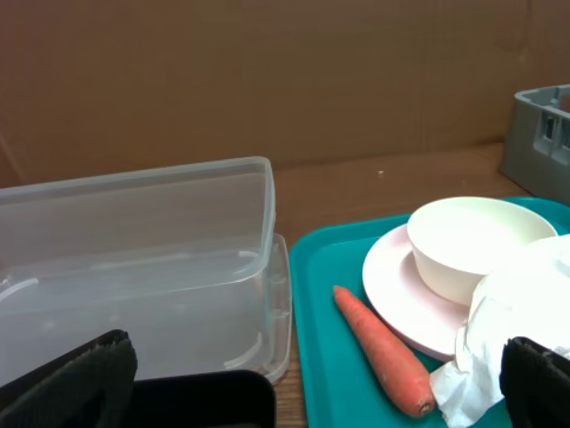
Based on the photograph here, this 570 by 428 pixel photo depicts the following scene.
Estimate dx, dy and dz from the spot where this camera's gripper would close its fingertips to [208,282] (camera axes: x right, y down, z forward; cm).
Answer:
(-5.4, 0.8, 14.8)

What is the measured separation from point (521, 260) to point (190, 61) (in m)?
0.477

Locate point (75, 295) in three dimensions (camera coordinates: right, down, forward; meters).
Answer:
(-0.208, 0.081, 0.402)

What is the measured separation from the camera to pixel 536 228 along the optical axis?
30.4 cm

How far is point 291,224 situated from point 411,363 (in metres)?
0.250

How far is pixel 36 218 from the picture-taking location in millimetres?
410

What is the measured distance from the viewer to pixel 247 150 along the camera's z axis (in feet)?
1.976

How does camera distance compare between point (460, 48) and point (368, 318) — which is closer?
point (368, 318)

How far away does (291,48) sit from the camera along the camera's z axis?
1.739 feet

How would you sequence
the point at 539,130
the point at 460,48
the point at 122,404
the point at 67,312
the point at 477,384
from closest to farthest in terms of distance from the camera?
the point at 122,404, the point at 477,384, the point at 67,312, the point at 539,130, the point at 460,48

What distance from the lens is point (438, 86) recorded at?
1.798 feet

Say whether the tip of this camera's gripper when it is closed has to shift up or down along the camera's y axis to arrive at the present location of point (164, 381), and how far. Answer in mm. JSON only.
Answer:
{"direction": "down", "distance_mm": 71}

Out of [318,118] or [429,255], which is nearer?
[429,255]

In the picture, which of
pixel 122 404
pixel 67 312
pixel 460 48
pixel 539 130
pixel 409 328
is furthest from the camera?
pixel 460 48

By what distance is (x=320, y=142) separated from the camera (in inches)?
23.37

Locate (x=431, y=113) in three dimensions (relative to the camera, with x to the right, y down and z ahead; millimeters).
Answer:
(223, -152, 568)

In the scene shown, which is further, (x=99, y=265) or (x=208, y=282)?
(x=99, y=265)

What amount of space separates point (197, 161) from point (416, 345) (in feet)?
1.479

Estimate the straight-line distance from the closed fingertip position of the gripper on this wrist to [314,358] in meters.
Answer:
0.201

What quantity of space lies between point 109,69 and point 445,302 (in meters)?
0.520

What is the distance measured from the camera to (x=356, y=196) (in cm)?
50.0

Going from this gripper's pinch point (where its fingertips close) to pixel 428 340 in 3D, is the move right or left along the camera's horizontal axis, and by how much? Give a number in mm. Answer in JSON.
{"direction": "right", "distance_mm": 95}

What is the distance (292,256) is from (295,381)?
127 millimetres

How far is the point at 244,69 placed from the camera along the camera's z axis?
54.5 centimetres

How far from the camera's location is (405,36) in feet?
1.699

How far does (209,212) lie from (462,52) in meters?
0.417

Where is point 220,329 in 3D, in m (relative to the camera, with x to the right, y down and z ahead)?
(-0.045, 0.081, 0.274)
